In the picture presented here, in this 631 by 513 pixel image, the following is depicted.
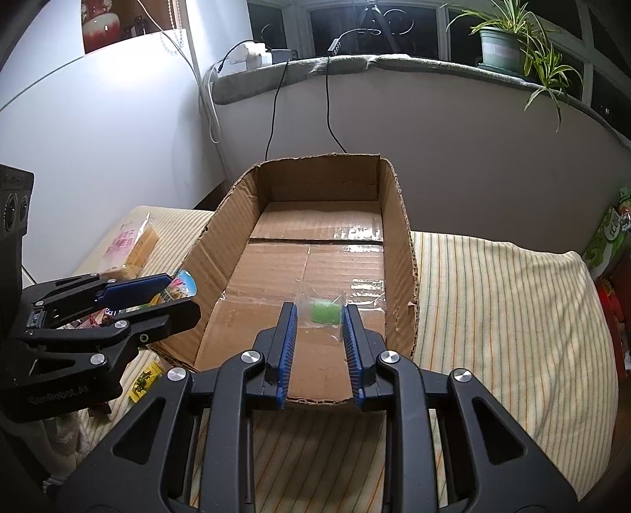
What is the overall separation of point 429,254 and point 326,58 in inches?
17.51

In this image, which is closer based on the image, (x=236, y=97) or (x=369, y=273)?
(x=369, y=273)

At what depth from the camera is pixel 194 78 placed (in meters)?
0.49

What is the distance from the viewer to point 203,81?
1.665 ft

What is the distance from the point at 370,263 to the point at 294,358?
11.5 cm

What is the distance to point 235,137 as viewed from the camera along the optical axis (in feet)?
1.93

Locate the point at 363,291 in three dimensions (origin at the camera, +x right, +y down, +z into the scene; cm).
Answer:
(4.1, 3.7, 20.9)

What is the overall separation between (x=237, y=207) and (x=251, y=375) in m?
0.22

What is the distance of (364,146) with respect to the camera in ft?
1.64

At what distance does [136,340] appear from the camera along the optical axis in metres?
0.09

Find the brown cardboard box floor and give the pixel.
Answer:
(357,233)

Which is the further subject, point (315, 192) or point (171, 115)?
point (171, 115)

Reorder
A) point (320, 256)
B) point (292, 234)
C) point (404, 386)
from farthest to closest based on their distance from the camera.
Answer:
1. point (292, 234)
2. point (320, 256)
3. point (404, 386)

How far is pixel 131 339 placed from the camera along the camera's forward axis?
83mm

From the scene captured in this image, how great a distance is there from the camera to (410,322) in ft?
0.42

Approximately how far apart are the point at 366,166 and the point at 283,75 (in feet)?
1.18

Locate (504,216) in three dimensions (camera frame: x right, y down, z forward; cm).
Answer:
(46.9, -8.2, 47.1)

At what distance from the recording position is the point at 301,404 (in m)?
0.10
